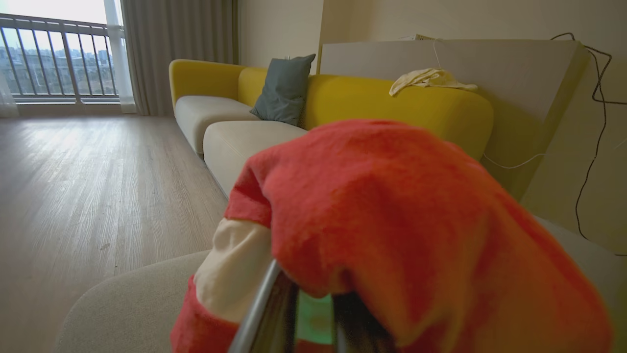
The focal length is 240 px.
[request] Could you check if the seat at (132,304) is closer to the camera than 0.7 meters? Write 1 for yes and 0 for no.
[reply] 1
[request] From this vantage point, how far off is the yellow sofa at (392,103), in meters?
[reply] 0.980 meters
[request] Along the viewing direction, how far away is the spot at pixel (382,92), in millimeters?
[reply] 1036 millimeters
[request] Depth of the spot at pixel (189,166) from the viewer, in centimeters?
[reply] 155.4 centimeters
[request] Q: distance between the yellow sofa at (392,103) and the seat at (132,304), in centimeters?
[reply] 98.5 centimeters
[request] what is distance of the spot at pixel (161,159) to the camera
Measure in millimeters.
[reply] 1621 millimeters
